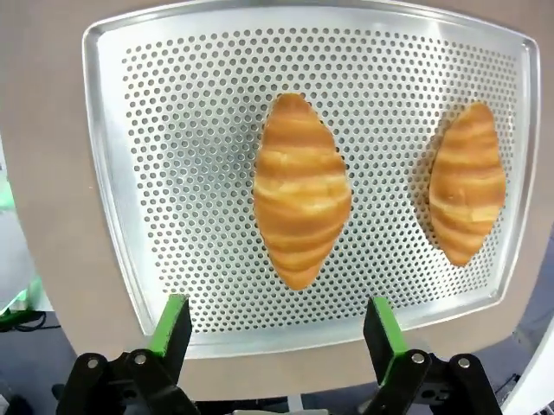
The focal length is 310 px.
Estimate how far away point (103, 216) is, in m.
0.24
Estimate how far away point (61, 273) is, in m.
0.25
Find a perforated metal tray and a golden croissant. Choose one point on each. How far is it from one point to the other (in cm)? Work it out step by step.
Perforated metal tray: at (183, 78), depth ≈ 20.5 cm
Golden croissant: at (303, 194), depth ≈ 19.5 cm
Offset across the image ≈ 12.0 cm
Depth offset = 20.5 − 19.5 = 1.0 cm
Distance = √(offset across the image² + depth offset²) = √(12.0² + 1.0²) = 12.0 cm
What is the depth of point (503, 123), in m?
0.24
